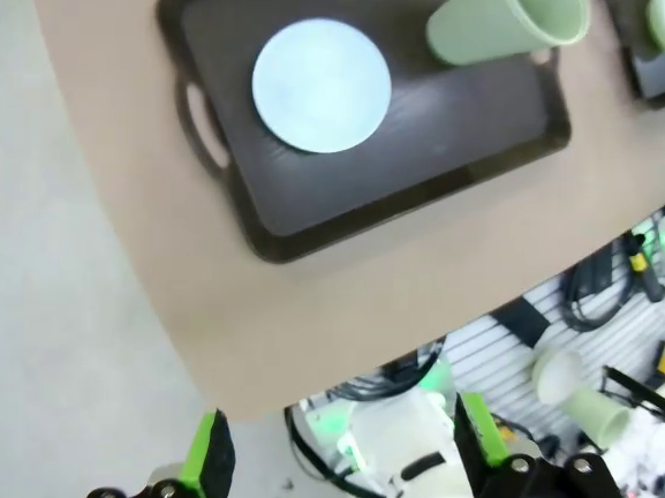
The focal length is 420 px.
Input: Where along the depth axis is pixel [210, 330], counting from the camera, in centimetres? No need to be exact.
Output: 41 cm
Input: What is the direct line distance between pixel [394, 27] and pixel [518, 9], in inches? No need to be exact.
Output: 7 in
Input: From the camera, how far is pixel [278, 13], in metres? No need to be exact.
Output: 0.36 m
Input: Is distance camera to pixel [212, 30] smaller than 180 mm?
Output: no
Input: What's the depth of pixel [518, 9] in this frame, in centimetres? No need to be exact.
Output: 26 cm
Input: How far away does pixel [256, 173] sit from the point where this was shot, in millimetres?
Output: 387 mm
